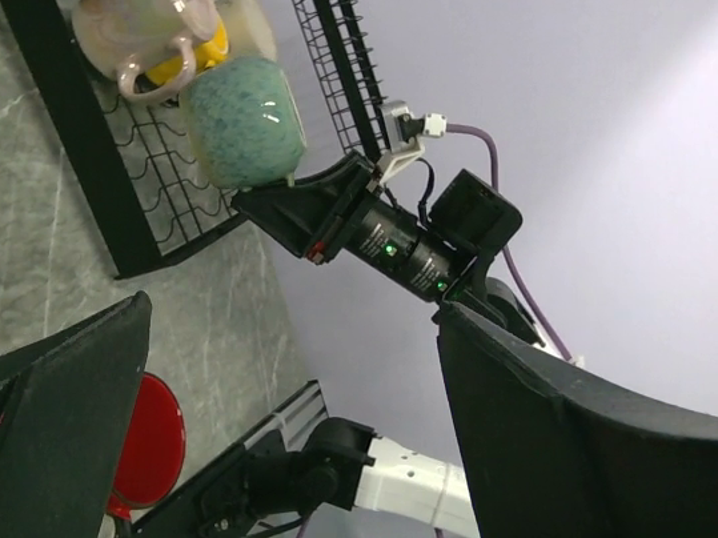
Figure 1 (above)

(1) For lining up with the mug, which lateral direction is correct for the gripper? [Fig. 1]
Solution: left
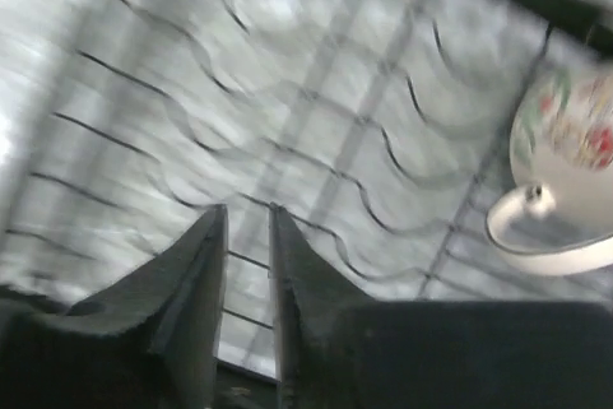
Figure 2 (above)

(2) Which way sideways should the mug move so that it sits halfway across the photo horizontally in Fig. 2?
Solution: left
